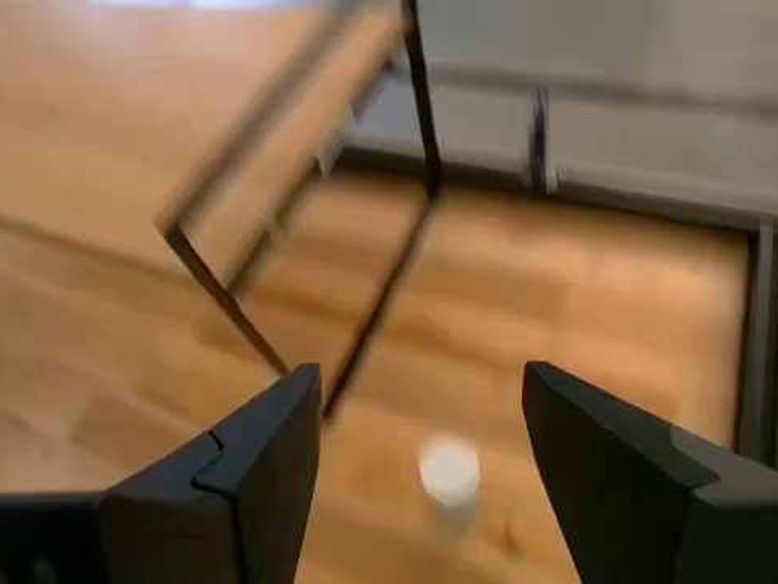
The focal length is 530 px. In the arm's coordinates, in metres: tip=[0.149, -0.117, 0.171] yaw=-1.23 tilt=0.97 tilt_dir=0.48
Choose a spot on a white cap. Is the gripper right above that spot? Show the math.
White cap: pixel (448, 463)
Going straight down, the gripper lands at: (477, 539)
Error right in the picture ≈ -0.008 m
Error up in the picture ≈ 0.022 m
Picture right, in the arm's axes = (cos(yaw), sin(yaw)) = (cos(-1.23), sin(-1.23)) = (0.334, -0.942)
Picture up, in the arm's axes = (-sin(yaw), cos(yaw)) = (0.942, 0.334)
Move = error right × picture right + error up × picture up = -0.008 × (0.334, -0.942) + 0.022 × (0.942, 0.334) = (0.018, 0.015) m
Goal = tip + move = (0.149, -0.117) + (0.018, 0.015) = (0.167, -0.102) m
Length of the move = √(0.018² + 0.015²) = 0.023 m
Lined up (within 0.02 m)? 0.023 ≥ 0.02, so no
